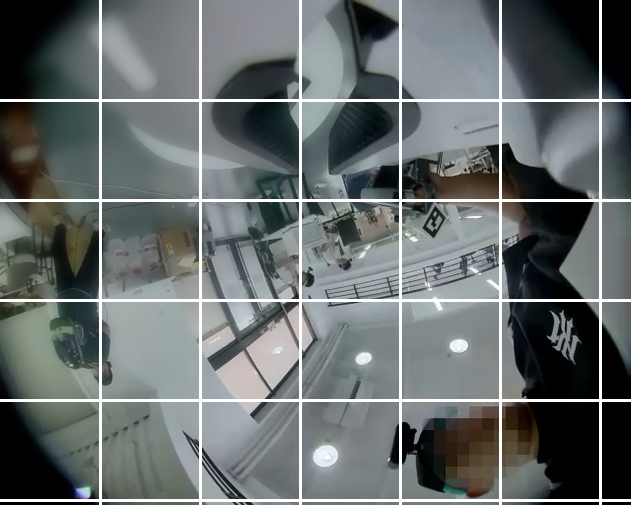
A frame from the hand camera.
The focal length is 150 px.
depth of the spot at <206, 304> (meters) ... 2.77
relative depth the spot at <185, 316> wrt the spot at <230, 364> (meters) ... -0.52
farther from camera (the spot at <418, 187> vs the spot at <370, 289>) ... spot at <370, 289>
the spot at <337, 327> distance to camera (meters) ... 5.84
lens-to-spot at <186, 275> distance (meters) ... 2.14
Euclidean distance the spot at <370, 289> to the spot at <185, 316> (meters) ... 5.50
